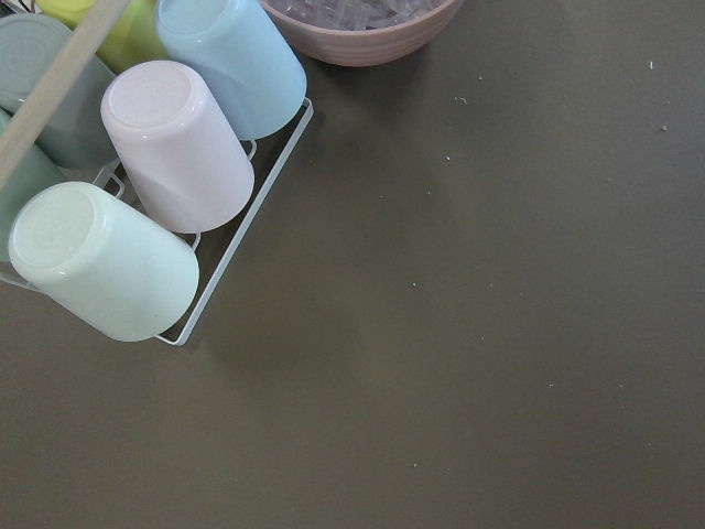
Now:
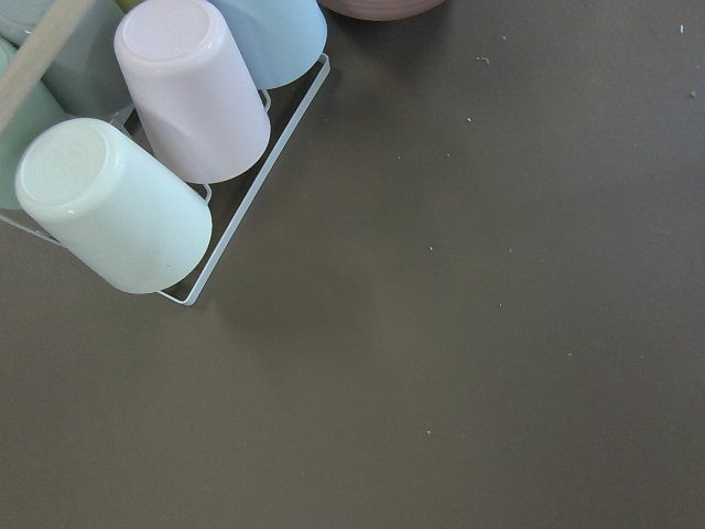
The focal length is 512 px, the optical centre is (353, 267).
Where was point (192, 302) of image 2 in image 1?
[183, 342]
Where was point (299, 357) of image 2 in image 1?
[288, 394]
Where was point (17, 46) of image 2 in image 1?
[10, 114]
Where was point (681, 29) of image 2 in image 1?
[650, 65]
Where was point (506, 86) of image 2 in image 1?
[483, 125]
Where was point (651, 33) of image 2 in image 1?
[622, 70]
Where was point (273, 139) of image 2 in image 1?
[258, 184]
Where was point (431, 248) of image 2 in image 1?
[414, 284]
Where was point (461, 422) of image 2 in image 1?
[446, 455]
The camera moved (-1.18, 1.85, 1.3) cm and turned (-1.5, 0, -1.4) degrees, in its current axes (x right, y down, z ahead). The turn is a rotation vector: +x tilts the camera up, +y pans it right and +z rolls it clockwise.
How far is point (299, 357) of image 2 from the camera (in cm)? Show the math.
Same point in image 1: (288, 394)
Lens distortion: small
Corrected for the turn = (288, 394) rotated by (1.5, 0, 1.4) degrees = (285, 378)
Disparity in y = 378 - 357 = 21 px
Pixels from centre = 378 - 267 = 111 px
Depth = (focal length * move down - pixels from centre * move ahead) / disparity = (512 * 1.85 - 111 * 1.3) / 21 = (947.2 - 144.3) / 21 = 802.9 / 21 = 38.2 cm
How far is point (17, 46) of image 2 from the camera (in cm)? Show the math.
Same point in image 1: (10, 114)
Lens distortion: small
Corrected for the turn = (10, 114) rotated by (1.5, 0, 1.4) degrees = (11, 91)
Disparity in y = 91 - 46 = 45 px
Pixels from centre = 91 - 267 = -176 px
Depth = (focal length * move down - pixels from centre * move ahead) / disparity = (512 * 1.85 - (-176) * 1.3) / 45 = (947.2 - (-228.8)) / 45 = 1176 / 45 = 26.1 cm
